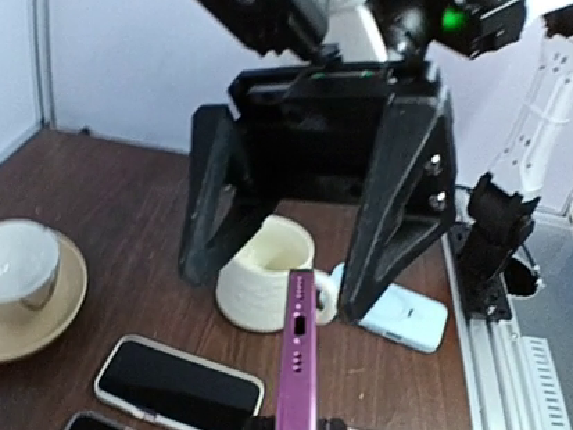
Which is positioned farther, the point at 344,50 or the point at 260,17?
the point at 344,50

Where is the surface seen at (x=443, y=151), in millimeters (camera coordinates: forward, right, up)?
(171, 60, 24)

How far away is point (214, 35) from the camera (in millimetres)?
697

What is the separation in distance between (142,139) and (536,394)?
75.1 centimetres

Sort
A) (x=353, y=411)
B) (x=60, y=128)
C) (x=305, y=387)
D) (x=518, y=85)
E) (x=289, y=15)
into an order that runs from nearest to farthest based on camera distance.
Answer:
(x=305, y=387), (x=289, y=15), (x=353, y=411), (x=518, y=85), (x=60, y=128)

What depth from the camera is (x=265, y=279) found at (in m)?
0.449

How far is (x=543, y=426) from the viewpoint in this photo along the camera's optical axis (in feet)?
1.393

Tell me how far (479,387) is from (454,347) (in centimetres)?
5.9

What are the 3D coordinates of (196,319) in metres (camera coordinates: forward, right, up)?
(0.493, -0.097, -0.114)

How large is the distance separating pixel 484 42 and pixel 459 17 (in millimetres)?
22

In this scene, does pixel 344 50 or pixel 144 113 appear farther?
pixel 144 113

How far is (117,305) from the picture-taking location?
0.488m

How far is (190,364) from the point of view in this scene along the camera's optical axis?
0.432 metres

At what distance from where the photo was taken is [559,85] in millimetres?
441

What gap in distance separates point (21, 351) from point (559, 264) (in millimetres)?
749

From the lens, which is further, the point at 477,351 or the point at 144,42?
the point at 144,42

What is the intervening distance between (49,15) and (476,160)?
31.20 inches

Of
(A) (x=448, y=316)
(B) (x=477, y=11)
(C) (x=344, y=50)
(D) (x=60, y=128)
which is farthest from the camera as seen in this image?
(D) (x=60, y=128)

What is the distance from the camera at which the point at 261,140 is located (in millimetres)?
226

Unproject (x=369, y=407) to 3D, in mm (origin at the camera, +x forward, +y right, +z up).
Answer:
(436, 82, -192)

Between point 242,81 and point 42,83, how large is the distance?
28.08 inches

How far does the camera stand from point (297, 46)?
0.160 metres

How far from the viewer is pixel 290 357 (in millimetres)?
101
